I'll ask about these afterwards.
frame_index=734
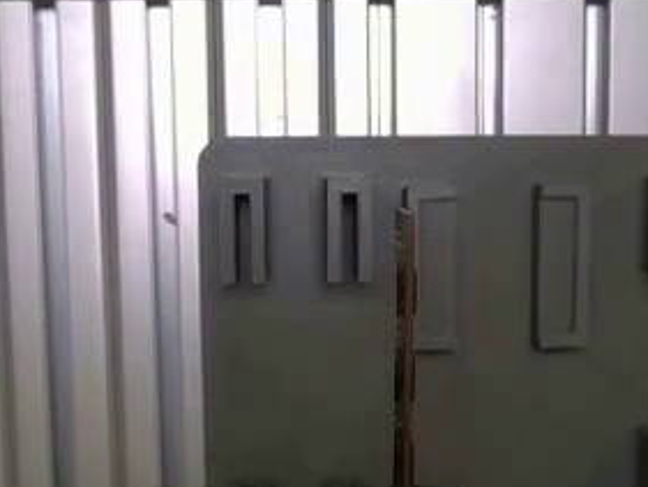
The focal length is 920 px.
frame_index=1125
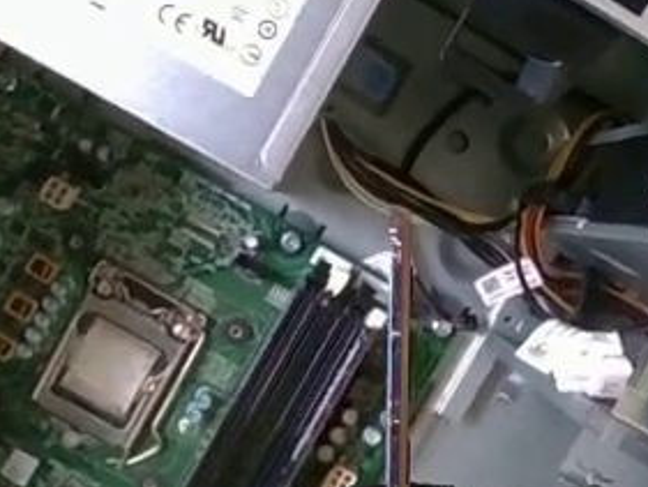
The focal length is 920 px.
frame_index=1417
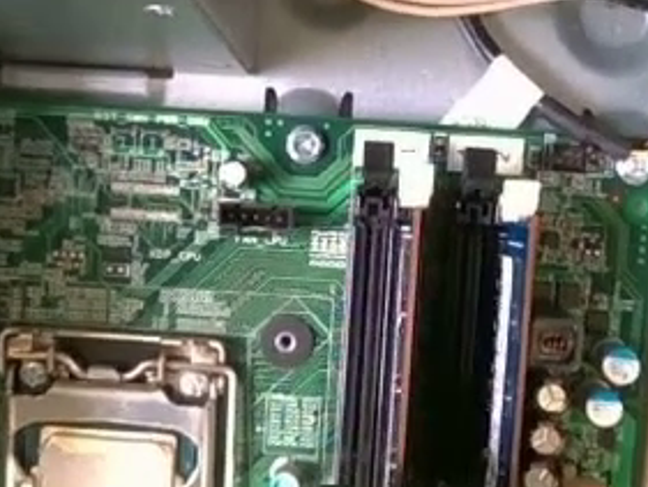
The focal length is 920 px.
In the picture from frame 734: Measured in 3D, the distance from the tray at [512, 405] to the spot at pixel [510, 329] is 1.1 inches.
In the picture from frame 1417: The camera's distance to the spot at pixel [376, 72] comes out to 8.2 inches.
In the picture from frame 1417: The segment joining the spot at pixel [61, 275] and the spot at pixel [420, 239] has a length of 3.2 inches.
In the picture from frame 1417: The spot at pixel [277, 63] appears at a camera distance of 8.2 inches.
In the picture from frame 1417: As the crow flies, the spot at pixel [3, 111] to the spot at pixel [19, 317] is 1.8 inches.
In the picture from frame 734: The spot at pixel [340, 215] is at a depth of 12.4 inches.
